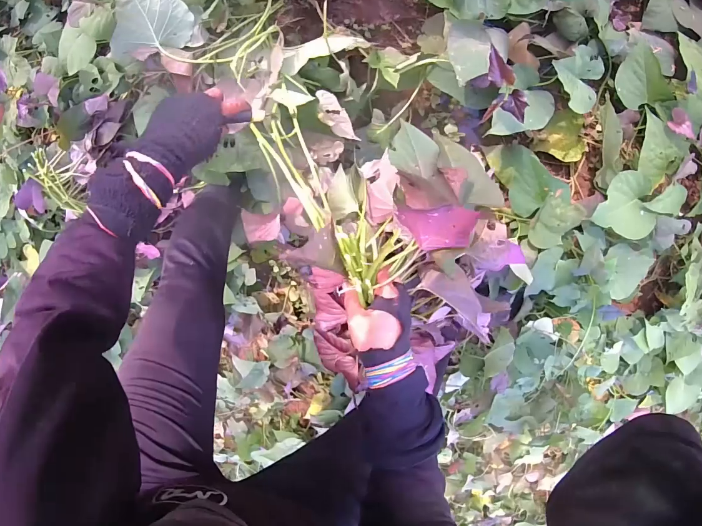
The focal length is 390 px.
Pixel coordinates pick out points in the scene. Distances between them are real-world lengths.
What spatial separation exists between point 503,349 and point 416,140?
1.483 ft

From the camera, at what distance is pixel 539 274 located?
661 millimetres

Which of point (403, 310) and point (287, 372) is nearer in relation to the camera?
point (403, 310)

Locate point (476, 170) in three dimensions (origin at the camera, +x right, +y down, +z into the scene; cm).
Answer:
(14.2, -10.8, 41.5)

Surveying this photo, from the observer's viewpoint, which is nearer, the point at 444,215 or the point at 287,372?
the point at 444,215

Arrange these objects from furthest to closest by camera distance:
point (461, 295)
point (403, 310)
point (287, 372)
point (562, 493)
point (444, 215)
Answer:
point (287, 372)
point (461, 295)
point (403, 310)
point (444, 215)
point (562, 493)

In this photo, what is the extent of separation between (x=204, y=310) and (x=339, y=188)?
23.7cm

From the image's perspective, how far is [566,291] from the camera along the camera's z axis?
2.174ft

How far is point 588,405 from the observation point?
1.073 metres

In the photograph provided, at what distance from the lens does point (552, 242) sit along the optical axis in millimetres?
613

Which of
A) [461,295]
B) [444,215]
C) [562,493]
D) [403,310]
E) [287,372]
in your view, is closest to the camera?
[562,493]

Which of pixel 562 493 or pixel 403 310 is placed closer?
pixel 562 493

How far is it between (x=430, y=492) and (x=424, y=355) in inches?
6.93

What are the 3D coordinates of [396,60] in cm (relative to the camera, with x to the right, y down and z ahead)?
(7.2, -32.6, 55.1)

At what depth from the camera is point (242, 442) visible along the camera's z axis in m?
1.347

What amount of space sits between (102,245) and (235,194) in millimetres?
451

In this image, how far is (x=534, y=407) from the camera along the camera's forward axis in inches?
36.66

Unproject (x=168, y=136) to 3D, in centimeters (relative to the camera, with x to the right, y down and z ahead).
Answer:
(-17.8, -12.9, 33.6)

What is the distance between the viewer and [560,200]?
1.960 ft

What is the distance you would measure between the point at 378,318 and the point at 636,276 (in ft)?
1.904

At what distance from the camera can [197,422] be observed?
0.427 metres

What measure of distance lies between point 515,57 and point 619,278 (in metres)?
0.445

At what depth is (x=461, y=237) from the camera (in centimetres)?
34.0
